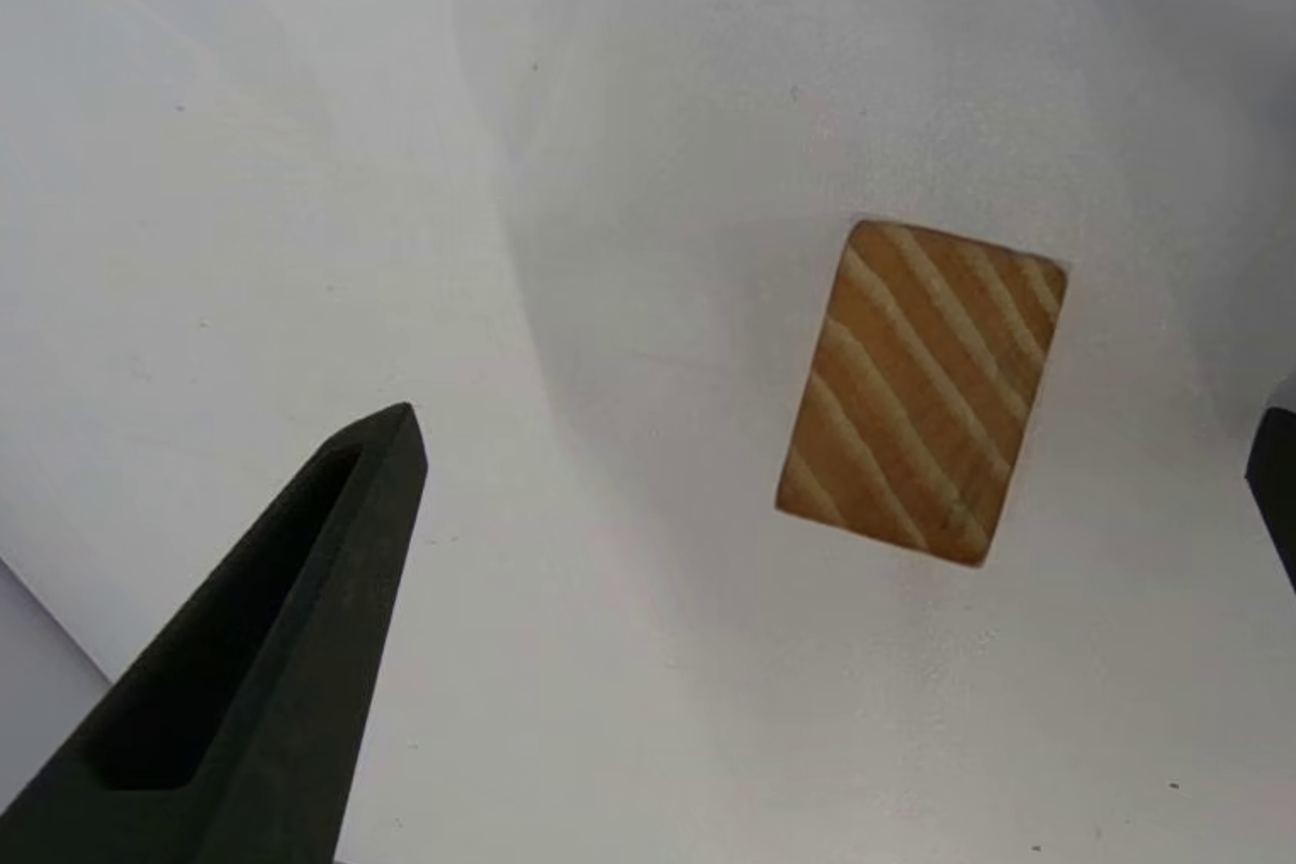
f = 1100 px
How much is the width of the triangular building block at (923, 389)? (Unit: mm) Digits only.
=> 25
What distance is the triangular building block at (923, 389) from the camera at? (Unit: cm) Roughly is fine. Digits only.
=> 12
